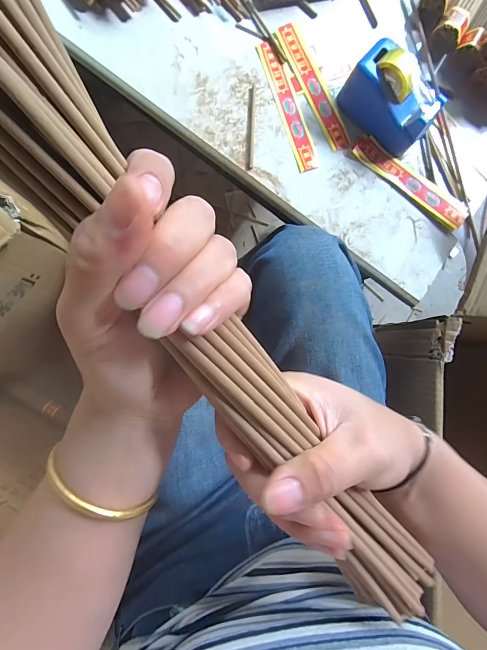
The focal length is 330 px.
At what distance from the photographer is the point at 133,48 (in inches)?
13.86

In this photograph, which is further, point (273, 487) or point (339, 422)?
point (339, 422)

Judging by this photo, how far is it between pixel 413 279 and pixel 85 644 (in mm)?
414

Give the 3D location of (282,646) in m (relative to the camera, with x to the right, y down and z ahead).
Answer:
(0.022, 0.184, 0.189)

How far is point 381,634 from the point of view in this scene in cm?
19.2

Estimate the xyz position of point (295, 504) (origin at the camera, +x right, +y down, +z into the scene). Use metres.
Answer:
(0.022, 0.075, 0.138)

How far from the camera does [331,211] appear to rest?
1.218 feet

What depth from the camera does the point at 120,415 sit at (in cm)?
15.5

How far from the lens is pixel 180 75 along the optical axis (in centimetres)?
35.7

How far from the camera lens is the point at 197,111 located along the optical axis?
1.172 feet

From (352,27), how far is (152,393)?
1.563 ft

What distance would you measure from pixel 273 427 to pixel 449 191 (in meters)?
0.39

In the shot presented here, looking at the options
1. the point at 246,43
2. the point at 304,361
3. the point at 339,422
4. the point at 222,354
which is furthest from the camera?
the point at 246,43

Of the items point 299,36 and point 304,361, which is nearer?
point 304,361

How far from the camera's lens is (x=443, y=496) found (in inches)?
7.93

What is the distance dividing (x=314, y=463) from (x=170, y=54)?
16.71 inches

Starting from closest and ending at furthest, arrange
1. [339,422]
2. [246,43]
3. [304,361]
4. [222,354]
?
[222,354] < [339,422] < [304,361] < [246,43]

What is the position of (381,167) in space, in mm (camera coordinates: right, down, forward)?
(159, -181, 381)

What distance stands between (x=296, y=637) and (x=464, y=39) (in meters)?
0.59

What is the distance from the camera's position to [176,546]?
318 millimetres

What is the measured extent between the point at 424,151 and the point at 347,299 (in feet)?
0.72

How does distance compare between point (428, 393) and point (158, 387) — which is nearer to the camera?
point (158, 387)

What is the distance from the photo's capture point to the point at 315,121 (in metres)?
0.37
